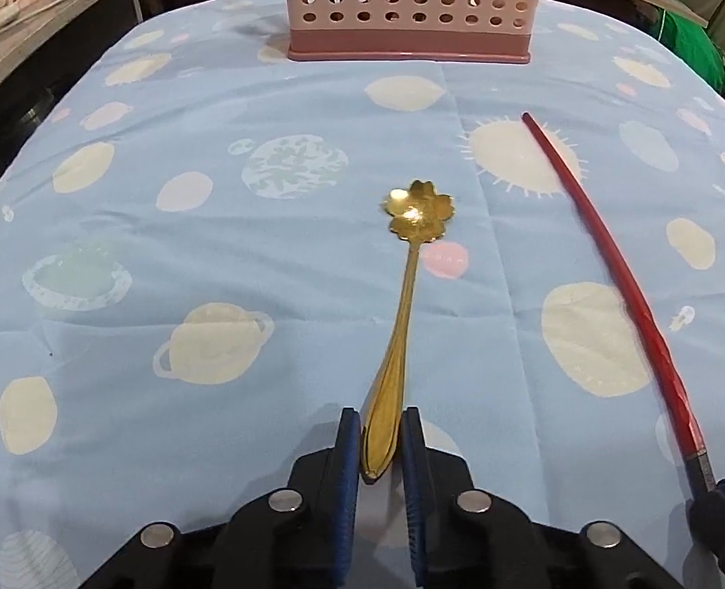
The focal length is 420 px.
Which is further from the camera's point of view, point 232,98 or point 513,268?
point 232,98

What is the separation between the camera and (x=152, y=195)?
0.190 m

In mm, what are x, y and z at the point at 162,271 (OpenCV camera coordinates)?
(-84, -10, 164)

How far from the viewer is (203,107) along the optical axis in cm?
23.7

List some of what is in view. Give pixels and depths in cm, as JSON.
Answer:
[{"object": "blue planet-print tablecloth", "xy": [171, 248], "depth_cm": 17.1}, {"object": "chopstick", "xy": [634, 296], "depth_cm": 15.3}, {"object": "gold spoon", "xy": [404, 311], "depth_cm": 15.2}]

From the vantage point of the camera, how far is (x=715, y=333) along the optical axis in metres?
0.142

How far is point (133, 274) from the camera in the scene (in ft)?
0.536

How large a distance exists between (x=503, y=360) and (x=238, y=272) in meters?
0.106

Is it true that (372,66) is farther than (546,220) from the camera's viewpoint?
Yes

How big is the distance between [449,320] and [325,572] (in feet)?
0.335

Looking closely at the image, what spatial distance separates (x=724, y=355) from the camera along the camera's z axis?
0.136m

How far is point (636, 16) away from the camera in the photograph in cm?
67.0

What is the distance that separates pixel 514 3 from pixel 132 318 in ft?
1.006

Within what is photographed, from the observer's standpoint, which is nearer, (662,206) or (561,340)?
(561,340)

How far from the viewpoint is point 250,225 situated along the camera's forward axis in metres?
0.176

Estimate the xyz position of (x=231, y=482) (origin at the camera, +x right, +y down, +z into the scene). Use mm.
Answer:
(-41, 58, 118)

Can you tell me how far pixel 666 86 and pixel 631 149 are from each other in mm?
170

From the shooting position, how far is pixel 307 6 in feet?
0.791
